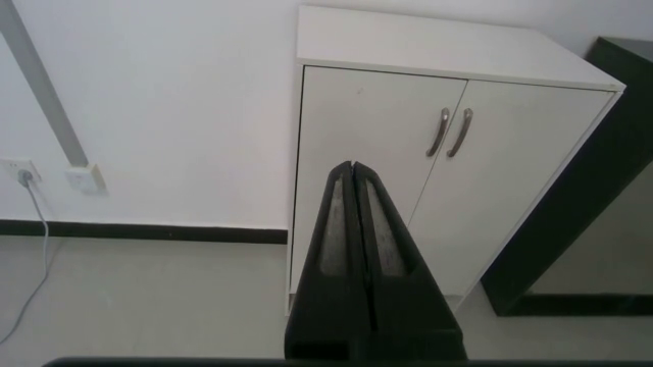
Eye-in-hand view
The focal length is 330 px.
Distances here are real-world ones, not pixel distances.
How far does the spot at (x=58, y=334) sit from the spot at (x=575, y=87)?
1.369 metres
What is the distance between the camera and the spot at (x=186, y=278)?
1.098 metres
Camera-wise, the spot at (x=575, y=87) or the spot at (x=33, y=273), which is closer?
The spot at (x=575, y=87)
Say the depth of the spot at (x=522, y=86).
0.541 metres
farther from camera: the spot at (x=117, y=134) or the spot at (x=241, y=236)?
The spot at (x=241, y=236)
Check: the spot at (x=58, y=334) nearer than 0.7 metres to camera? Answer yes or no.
No
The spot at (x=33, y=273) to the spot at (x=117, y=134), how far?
0.587 metres
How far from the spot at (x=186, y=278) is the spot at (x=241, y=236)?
0.224 metres
